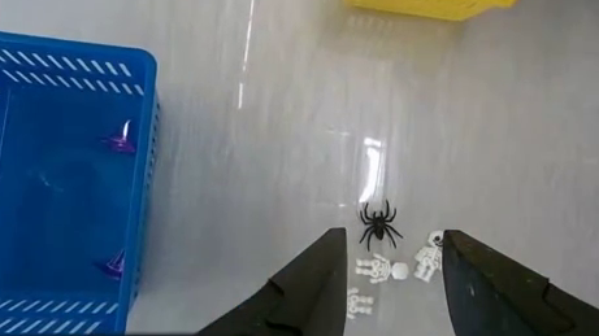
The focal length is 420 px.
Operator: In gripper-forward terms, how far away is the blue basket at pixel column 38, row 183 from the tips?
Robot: 138 mm
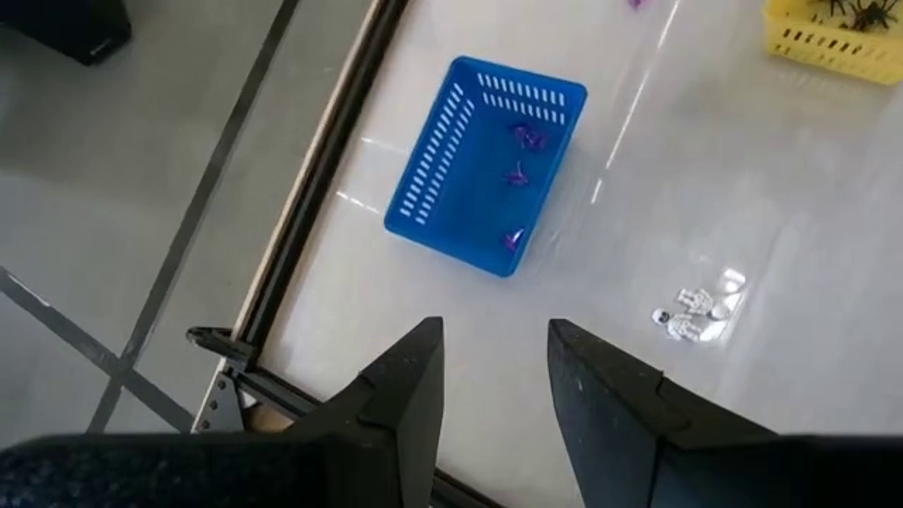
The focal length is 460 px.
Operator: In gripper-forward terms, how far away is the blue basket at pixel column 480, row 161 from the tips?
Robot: 312 mm
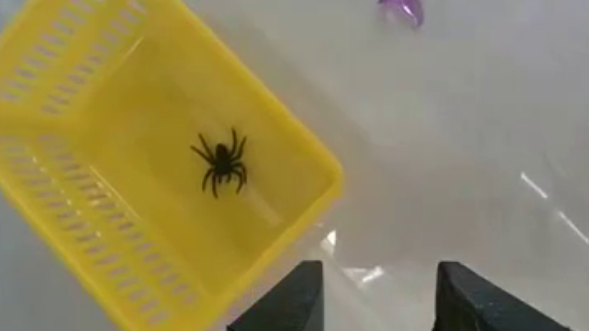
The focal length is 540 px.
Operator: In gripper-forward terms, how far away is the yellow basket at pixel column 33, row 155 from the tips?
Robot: 150 mm
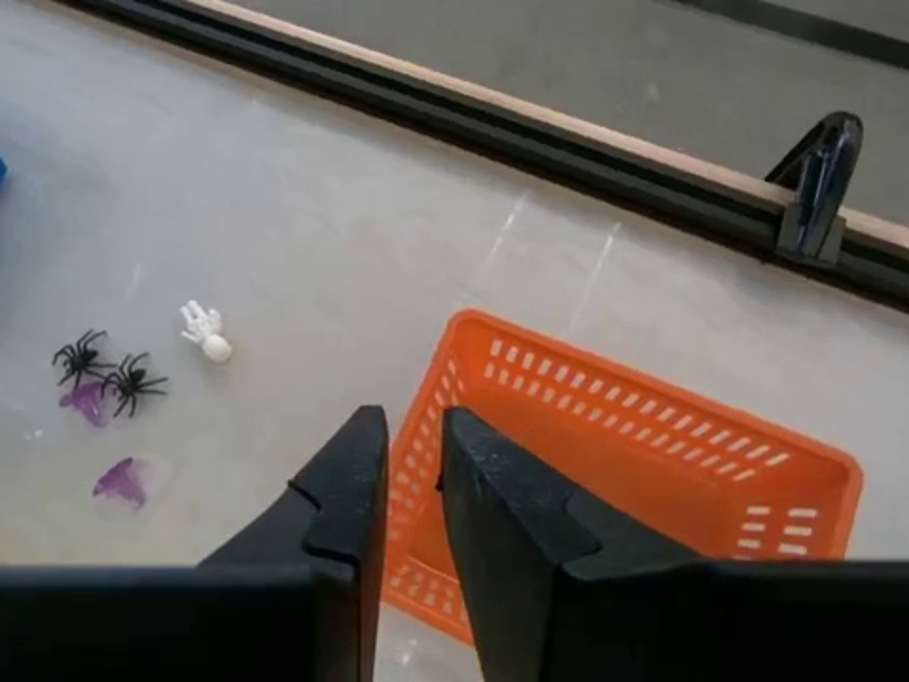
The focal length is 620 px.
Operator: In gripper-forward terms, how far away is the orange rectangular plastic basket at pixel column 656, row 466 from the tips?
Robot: 137 mm
